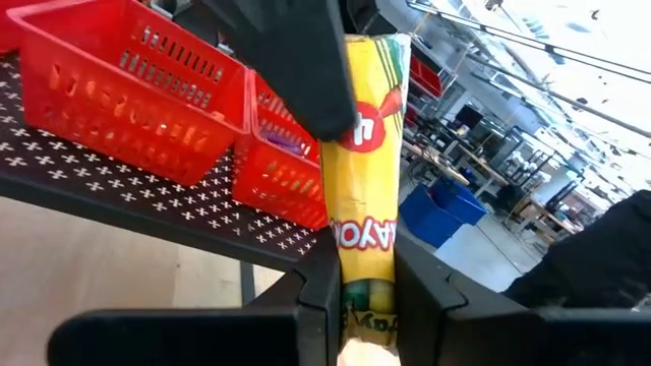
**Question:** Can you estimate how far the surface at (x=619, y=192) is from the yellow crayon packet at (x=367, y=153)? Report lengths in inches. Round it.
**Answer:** 214 in

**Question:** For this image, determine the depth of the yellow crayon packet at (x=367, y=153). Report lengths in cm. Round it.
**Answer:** 9 cm

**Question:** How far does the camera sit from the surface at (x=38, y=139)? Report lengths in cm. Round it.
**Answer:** 17 cm

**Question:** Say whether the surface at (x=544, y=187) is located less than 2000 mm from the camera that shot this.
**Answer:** no

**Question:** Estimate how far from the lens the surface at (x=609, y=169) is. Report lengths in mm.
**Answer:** 4137 mm

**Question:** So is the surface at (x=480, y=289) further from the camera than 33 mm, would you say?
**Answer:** yes

